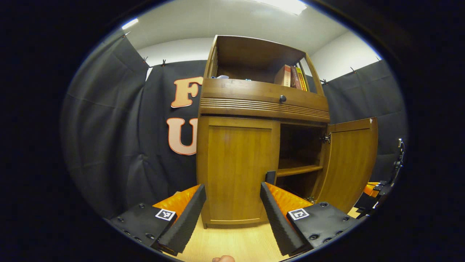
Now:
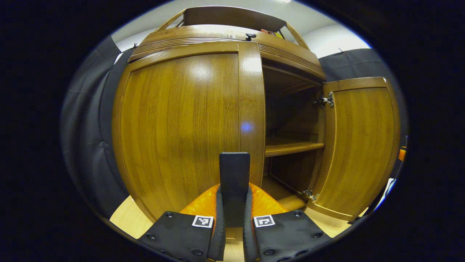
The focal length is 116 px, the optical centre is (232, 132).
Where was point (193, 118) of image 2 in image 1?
[255, 159]
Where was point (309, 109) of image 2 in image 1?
[316, 142]
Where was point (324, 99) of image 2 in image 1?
[326, 137]
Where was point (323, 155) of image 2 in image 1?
[321, 174]
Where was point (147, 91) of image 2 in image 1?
[228, 143]
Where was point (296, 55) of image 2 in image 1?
[311, 107]
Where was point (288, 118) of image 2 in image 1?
[301, 145]
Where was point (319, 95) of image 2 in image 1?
[323, 133]
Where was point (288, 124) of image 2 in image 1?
[301, 150]
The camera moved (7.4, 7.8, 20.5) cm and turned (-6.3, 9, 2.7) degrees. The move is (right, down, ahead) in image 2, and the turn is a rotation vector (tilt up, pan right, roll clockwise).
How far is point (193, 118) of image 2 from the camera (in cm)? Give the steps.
Same point in image 1: (255, 159)
Lens distortion: too large to triangulate
Estimated depth ≈ 15.8 cm
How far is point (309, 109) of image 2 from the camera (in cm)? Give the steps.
Same point in image 1: (316, 142)
Lens distortion: too large to triangulate
Estimated depth ≈ 34.8 cm
